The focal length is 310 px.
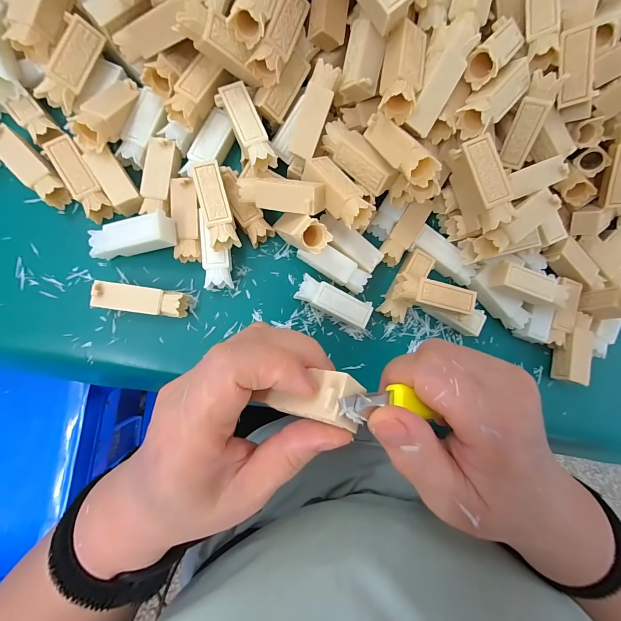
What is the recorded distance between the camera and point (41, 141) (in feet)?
0.78

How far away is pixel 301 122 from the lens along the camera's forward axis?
0.23m

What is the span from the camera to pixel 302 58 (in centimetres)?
23.0

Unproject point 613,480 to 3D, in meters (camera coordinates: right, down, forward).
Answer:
(1.065, 0.594, 1.056)

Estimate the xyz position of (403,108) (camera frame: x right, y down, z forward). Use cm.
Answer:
(6.2, -13.4, 20.3)

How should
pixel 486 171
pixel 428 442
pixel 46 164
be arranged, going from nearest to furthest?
pixel 428 442 < pixel 486 171 < pixel 46 164

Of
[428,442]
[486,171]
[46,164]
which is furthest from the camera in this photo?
[46,164]

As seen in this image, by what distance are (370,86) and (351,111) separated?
0.03 m

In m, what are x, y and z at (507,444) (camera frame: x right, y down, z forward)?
(0.078, 0.053, 0.122)

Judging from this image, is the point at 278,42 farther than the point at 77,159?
No

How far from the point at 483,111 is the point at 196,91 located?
0.654 ft

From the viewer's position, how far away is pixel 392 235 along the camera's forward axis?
257mm

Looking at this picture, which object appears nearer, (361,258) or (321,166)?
(321,166)

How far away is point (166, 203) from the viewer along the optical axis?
24.2 centimetres

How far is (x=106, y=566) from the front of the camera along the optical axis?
0.16 m

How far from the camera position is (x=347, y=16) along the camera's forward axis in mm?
215

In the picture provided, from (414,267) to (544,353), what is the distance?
0.15 meters

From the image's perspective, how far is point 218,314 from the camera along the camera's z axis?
26.0cm

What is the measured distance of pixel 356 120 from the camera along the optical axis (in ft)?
0.78

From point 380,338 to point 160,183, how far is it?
0.701ft

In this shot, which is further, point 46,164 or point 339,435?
point 46,164

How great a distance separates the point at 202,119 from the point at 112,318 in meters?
0.17

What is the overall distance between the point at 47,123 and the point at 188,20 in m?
0.13
